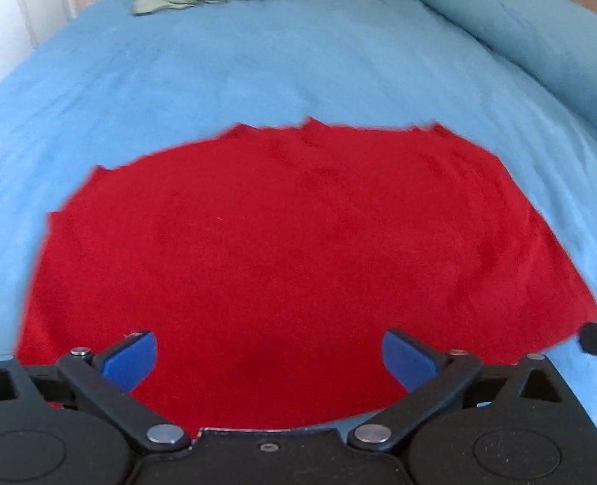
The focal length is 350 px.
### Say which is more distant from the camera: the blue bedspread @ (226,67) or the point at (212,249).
blue bedspread @ (226,67)

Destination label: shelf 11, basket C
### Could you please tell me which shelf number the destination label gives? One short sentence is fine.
The label gives shelf 11.

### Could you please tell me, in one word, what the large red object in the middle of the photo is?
Cloth

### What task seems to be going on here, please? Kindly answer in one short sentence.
The gripper seems to be getting ready to fold or pick up the fabric laid out below it.

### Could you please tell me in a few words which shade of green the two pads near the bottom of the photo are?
They are blue, not green.

